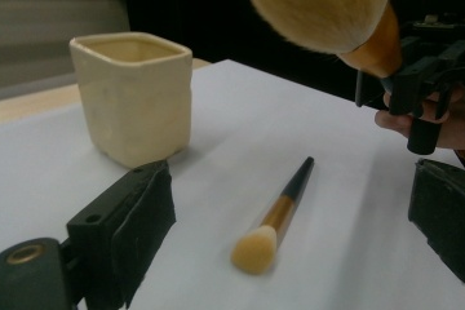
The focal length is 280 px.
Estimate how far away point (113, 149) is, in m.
0.27
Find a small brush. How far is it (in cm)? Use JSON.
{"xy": [253, 253], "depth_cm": 19.9}
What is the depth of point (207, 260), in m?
0.21
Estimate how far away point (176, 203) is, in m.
0.25
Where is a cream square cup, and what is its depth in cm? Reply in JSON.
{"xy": [132, 65], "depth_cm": 21.5}
